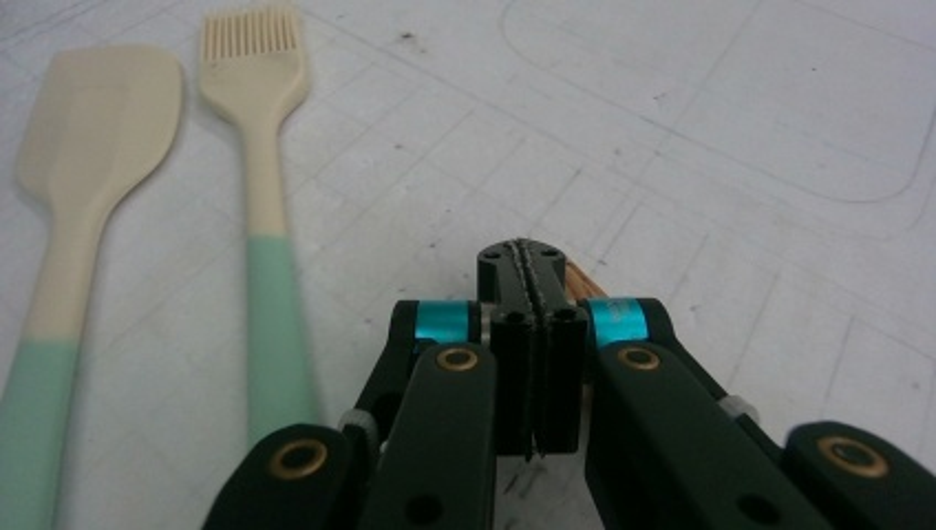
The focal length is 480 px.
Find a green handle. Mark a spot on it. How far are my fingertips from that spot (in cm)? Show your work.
Where the fingertips would meet: pixel (506, 291), depth ≈ 11.2 cm
Green handle: pixel (281, 396), depth ≈ 9.6 cm
Forward = object depth − fingertip depth = 9.6 − 11.2 = -1.6 cm
Right of the fingertips ≈ -4.6 cm
Down from the fingertips ≈ 2.0 cm
Total distance = √(forward² + right² + down²) = √((-1.6)² + (-4.6)² + 2.0²) = 5.3 cm
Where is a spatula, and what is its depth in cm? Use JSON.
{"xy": [109, 102], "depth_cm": 14.2}
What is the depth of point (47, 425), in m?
0.093
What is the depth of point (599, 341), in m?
0.079
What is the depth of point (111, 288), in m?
0.114
